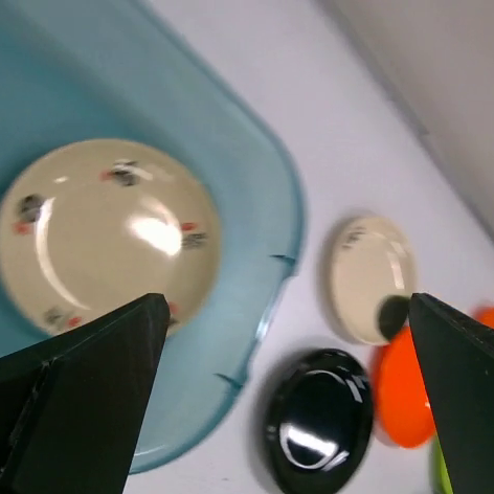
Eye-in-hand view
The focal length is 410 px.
1. For the slowest grab of the orange plate at (402,403), should the gripper parked at the left or right edge of the picture be used?
left
2. Would lifting the cream plate at (107,222) straight up in the picture leave it on the left side of the image?
yes
3. Would cropping away the left half of this picture keep the orange plate at (402,403) in view?
yes
